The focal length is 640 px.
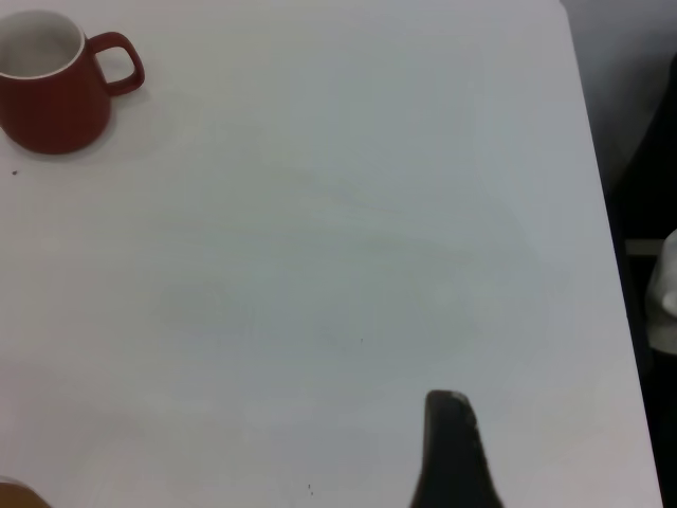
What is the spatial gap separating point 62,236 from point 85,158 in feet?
0.257

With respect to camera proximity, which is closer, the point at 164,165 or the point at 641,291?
the point at 164,165

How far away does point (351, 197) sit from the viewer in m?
0.559

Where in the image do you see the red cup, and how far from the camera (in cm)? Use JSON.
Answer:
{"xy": [54, 82], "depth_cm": 48.2}

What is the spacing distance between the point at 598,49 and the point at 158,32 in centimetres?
54.2

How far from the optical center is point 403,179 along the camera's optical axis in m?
0.572

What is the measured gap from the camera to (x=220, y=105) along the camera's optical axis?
0.596 meters

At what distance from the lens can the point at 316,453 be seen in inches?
17.76

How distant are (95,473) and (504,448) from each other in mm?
282

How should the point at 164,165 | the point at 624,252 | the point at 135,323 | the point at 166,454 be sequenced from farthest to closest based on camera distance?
the point at 624,252, the point at 164,165, the point at 135,323, the point at 166,454

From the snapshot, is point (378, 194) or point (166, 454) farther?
point (378, 194)

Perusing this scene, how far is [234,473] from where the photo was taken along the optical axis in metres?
0.441

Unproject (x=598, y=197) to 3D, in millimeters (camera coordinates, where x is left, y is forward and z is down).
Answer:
(-237, 579, -55)

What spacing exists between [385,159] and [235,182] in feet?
0.447

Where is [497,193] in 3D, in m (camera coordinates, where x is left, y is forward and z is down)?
(-0.146, 0.572, -0.059)

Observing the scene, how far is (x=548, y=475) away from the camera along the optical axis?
0.456m

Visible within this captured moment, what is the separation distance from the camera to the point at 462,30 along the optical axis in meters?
0.670

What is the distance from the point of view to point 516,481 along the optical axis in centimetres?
45.3
